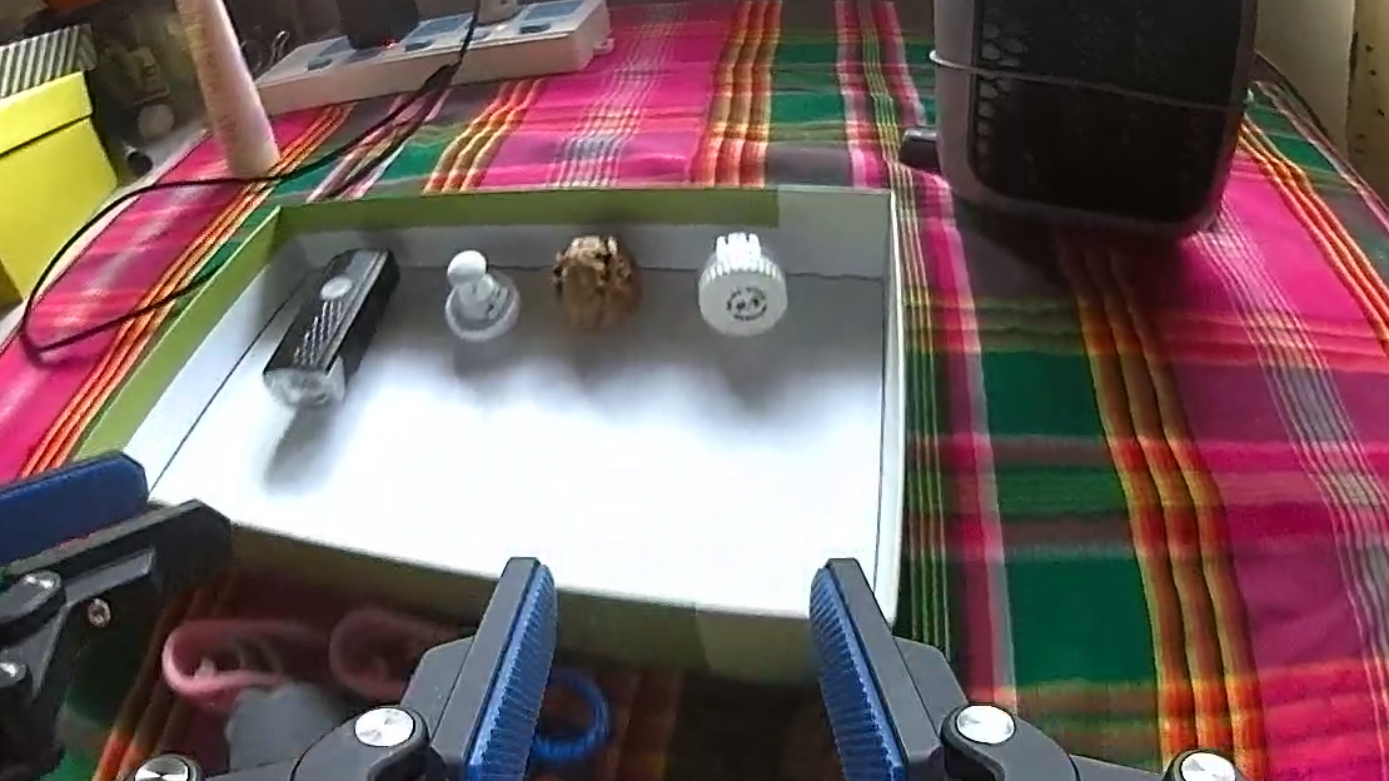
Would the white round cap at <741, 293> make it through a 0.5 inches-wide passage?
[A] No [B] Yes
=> A
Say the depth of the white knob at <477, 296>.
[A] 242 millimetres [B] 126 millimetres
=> A
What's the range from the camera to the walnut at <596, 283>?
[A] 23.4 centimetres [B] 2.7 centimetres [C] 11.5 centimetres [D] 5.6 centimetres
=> A
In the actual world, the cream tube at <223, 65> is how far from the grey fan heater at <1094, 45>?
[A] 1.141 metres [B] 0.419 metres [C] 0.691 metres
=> B
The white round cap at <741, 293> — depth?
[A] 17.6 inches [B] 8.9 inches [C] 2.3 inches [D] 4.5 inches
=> B
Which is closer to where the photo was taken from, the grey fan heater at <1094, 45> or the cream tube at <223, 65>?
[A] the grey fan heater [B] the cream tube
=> A
